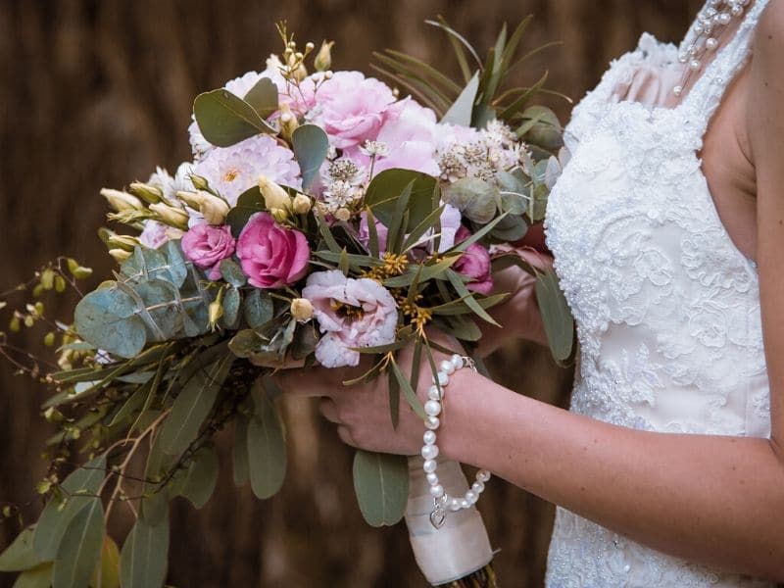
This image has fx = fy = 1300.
Teleop here, how wide is the eucalyptus leaf at pixel column 266, row 445 so I can set the jaws? I'd say 2.1 cm.
How much distance separates the camera from the pale pink flower at pixel column 248, row 167? Roughly 66.4 cm.
camera to the pearl bracelet at pixel column 431, row 448 distance pls That's 67.5 cm.
Along whichever side is longest, how long is the pearl bracelet at pixel column 431, row 448? About 8.5 cm, I think.
How much length does the eucalyptus leaf at pixel column 266, row 445 have? Approximately 6.7 cm.
What distance separates the eucalyptus leaf at pixel column 266, row 445 from the camera? About 74.0 cm.
